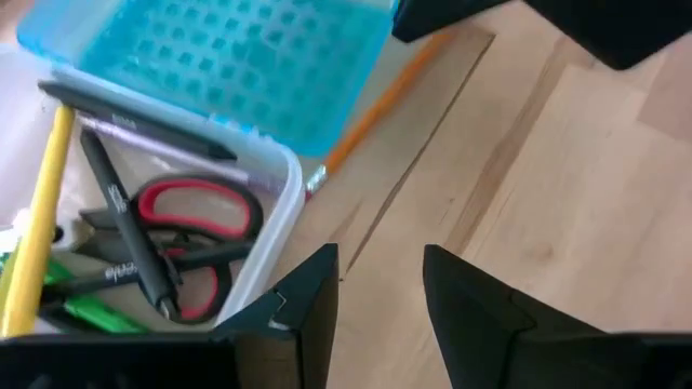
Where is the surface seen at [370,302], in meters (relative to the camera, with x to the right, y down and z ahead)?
(0.012, 0.056, 0.189)

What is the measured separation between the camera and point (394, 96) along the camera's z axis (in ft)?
0.71

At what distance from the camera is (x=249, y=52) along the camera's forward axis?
228 millimetres

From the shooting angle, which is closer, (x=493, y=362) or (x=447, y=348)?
(x=493, y=362)

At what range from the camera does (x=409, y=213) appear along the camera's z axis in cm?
20.5

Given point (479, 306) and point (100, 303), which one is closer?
point (479, 306)

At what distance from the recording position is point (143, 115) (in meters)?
0.20

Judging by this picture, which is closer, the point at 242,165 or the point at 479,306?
the point at 479,306

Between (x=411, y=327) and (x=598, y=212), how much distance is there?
0.396 feet

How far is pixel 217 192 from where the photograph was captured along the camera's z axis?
203 mm

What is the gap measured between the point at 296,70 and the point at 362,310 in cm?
15.2

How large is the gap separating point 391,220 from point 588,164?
117 millimetres

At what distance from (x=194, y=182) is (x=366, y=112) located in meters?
0.11

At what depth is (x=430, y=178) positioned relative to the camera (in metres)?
0.21

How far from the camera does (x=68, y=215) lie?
0.21 m

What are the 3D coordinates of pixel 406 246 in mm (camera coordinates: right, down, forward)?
(32, 27, 198)

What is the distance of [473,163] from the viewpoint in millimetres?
211

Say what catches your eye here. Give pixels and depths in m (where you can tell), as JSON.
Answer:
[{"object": "orange pencil", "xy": [372, 108], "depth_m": 0.212}, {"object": "yellow pencil", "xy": [38, 216], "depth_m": 0.181}, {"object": "tray", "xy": [279, 214]}]
